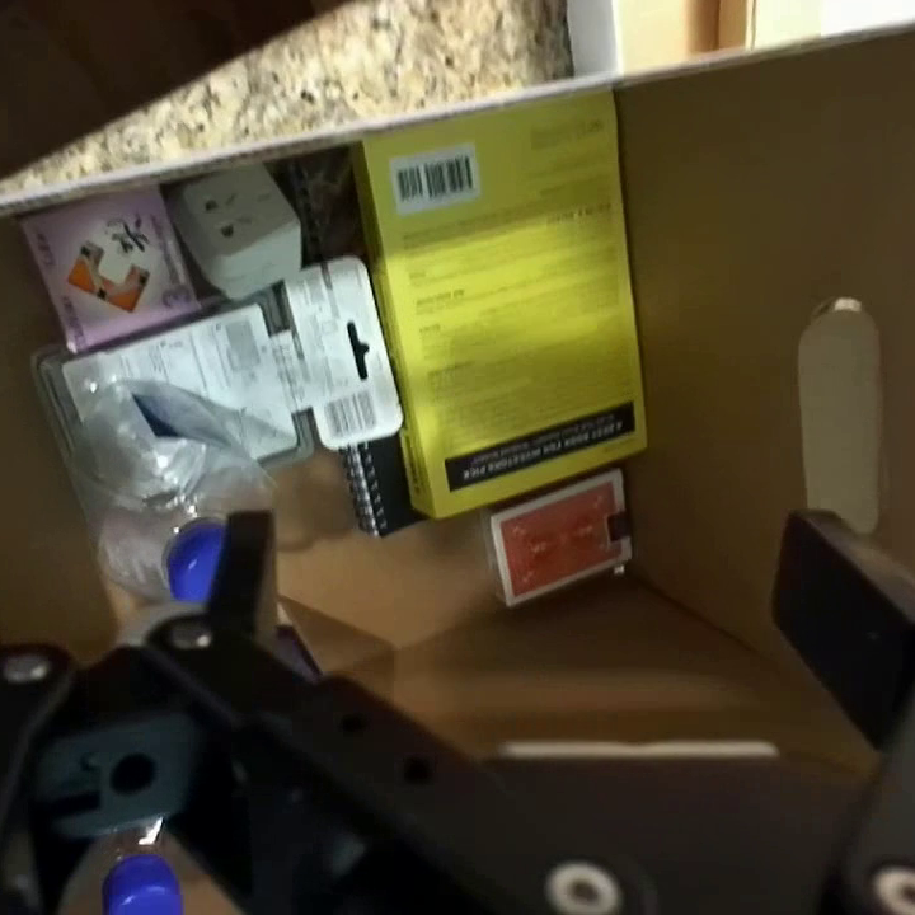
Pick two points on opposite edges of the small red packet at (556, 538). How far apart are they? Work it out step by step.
Real size ~ 9.0 cm
Edge pixels: (496, 560), (625, 514)
Size in pixels = sqrt((625 - 496)**2 + (560 - 514)**2) = 137 px
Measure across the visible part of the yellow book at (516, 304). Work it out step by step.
Real size ~ 14.3 cm
Edge pixels: (384, 327), (630, 285)
Size in pixels = sqrt((630 - 384)**2 + (327 - 285)**2) = 250 px
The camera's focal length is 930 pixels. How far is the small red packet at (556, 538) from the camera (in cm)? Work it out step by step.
Distance from the camera = focal length * real size / size in pixels = 930 * 9.0 / 137 = 61.1 cm
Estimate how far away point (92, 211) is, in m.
0.402
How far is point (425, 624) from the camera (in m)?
0.588
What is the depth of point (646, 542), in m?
0.587
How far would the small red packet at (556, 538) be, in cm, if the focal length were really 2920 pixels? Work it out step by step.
Distance from the camera = focal length * real size / size in pixels = 2920 * 9.0 / 137 = 191.8 cm
